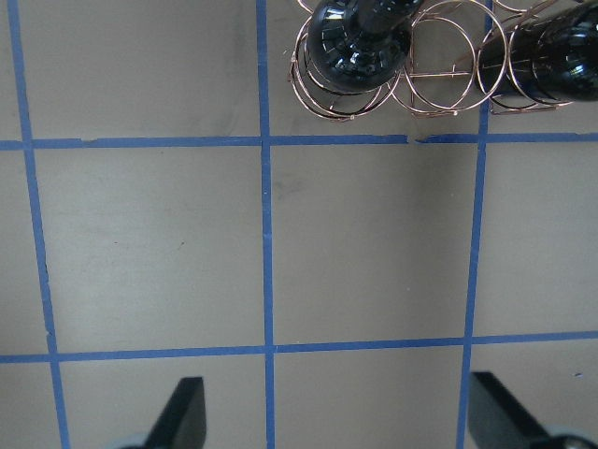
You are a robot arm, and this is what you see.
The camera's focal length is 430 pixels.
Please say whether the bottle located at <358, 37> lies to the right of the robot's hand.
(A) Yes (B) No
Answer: A
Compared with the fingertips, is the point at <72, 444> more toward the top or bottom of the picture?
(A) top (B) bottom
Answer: B
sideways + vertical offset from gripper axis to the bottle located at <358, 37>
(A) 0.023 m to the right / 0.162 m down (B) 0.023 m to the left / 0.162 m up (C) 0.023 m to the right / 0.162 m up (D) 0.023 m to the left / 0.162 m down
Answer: C
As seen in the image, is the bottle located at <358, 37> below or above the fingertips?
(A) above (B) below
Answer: A
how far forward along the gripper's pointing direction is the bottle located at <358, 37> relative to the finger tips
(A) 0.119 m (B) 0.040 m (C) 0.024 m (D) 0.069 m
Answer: A
